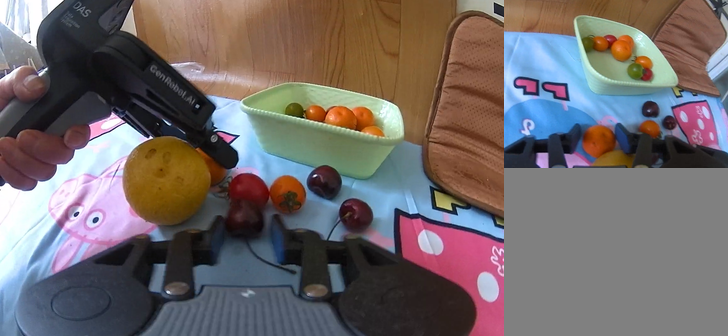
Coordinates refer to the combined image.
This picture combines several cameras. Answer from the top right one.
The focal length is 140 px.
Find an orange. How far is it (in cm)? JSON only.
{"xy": [598, 141], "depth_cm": 13.7}
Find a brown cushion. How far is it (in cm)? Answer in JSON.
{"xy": [690, 40], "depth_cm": 36.4}
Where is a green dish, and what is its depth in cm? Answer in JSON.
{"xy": [626, 87], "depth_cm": 17.7}
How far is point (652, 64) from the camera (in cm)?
26.5
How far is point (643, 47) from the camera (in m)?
0.29
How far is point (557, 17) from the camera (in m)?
0.25
